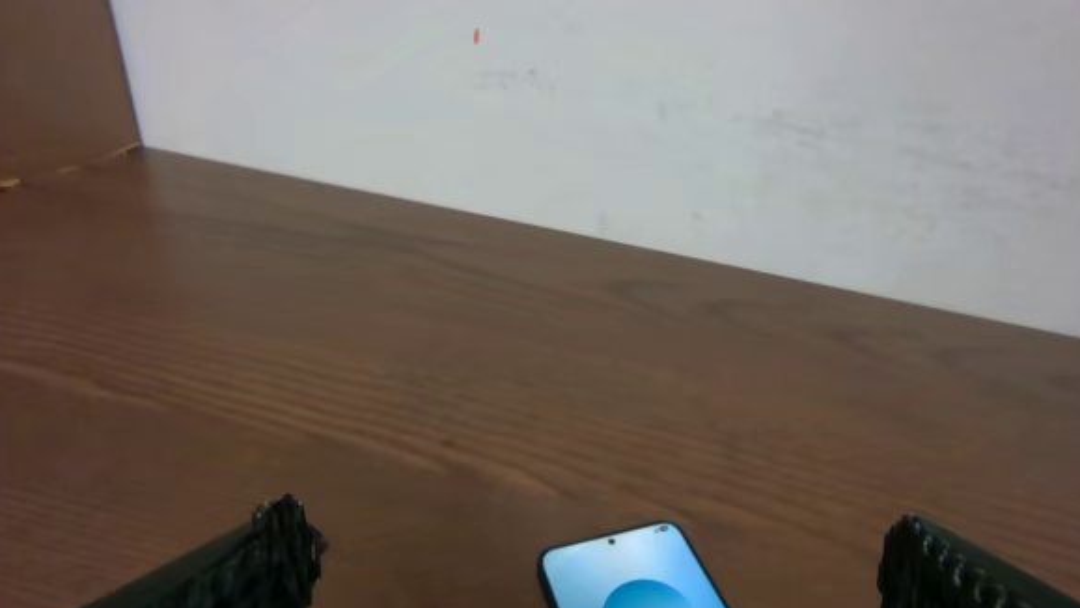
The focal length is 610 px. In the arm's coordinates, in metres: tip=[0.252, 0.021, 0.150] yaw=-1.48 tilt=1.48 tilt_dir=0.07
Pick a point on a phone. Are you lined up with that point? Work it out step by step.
Phone: pixel (594, 549)
Going straight down, the gripper lands: below the image
Offset right in the image: about 0.024 m
Offset up in the image: about 0.125 m
Image right, in the arm's axes = (cos(yaw), sin(yaw)) = (cos(-1.48), sin(-1.48)) = (0.091, -0.996)
Image up, in the arm's axes = (-sin(yaw), cos(yaw)) = (0.996, 0.091)
Move = offset right * image right + offset up * image up = 0.024 * (0.091, -0.996) + 0.125 * (0.996, 0.091) = (0.127, -0.013) m
Goal = tip + move = (0.252, 0.021) + (0.127, -0.013) = (0.379, 0.008) m
Distance to move = sqrt(0.127^2 + (-0.013)^2) = 0.128 m
Lined up (within 0.02 m)? 0.128 >= 0.02, so no
